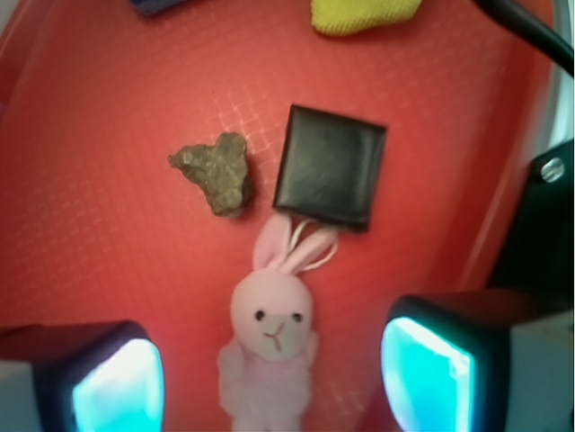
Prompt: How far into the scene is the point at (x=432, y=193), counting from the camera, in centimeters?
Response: 14.2 cm

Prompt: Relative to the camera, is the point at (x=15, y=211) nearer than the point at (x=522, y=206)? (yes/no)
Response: no

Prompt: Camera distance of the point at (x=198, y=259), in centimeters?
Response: 15.1 cm

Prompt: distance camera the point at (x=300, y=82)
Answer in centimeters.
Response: 14.8 cm

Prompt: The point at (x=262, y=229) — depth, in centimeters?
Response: 14.8 cm

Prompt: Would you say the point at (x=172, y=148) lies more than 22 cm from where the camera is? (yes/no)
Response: no

